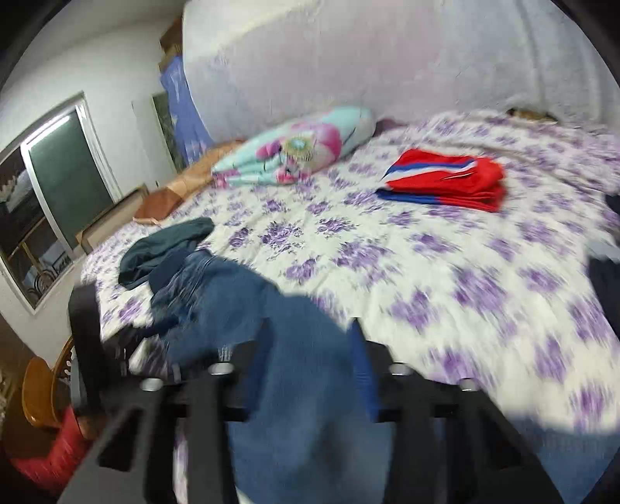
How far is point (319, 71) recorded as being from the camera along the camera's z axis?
649 millimetres

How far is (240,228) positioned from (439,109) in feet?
2.206

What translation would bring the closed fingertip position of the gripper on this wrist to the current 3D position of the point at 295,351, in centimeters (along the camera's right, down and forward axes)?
(-1.3, 3.4, 5.5)

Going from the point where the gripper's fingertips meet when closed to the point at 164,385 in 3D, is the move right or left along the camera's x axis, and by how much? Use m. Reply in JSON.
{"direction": "left", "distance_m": 0.051}

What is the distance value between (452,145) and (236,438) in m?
0.691

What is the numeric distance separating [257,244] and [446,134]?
564mm

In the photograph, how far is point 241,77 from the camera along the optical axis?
758 mm

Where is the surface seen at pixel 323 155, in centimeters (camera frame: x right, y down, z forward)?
(3.4, -26.9, 54.2)

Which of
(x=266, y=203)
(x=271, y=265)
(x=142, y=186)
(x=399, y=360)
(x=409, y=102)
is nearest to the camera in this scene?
(x=399, y=360)

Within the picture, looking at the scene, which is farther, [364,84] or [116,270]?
[364,84]

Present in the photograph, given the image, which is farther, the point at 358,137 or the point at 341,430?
the point at 358,137

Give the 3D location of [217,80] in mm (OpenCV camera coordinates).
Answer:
(-429, -862, 799)

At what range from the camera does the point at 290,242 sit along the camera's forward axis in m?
0.369

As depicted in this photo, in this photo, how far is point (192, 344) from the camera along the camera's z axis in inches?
9.16

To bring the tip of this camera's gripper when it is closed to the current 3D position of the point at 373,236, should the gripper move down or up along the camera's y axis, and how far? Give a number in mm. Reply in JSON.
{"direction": "up", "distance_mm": 77}

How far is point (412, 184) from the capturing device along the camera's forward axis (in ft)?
1.208

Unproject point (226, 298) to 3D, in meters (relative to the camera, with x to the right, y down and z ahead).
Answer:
(-0.094, 0.037, 0.255)

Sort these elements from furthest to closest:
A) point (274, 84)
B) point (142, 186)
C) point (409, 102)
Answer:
1. point (142, 186)
2. point (274, 84)
3. point (409, 102)

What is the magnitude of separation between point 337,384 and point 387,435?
0.179ft

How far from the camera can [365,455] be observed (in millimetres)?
117

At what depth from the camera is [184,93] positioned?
3.140 feet

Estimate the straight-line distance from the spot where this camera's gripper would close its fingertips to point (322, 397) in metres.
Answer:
0.064

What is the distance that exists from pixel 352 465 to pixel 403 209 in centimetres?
34.6

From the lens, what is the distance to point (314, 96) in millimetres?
736

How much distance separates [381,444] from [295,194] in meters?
0.454

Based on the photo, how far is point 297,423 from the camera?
142 mm
